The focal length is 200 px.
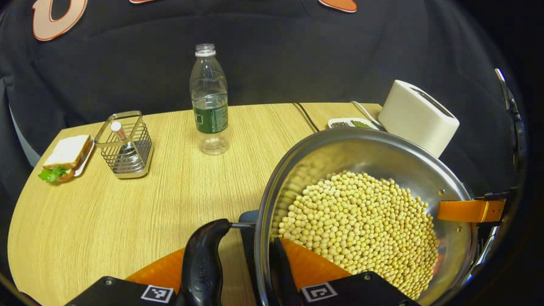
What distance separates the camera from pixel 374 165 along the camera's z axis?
0.218 m

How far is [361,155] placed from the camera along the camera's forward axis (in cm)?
20.9

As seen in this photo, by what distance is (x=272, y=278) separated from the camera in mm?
86

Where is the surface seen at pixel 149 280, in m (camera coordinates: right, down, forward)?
(-0.055, 0.073, 0.059)

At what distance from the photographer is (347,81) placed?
0.497m

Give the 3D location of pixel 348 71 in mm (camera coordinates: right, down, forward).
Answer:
(230, -255, 471)

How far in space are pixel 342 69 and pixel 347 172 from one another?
1.296 feet

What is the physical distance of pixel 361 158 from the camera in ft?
0.696

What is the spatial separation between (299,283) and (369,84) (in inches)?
23.38

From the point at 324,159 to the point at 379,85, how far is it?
0.486 metres

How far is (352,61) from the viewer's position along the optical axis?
446 millimetres

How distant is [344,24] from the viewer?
36.7cm

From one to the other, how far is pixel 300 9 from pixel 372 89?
1.096 ft

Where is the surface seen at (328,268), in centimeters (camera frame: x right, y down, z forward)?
(3.6, 7.3, 8.7)

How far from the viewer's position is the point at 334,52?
43.2cm

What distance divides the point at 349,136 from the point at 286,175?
92 millimetres

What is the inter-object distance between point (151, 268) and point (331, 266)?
0.332ft

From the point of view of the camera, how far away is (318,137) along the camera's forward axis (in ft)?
0.560
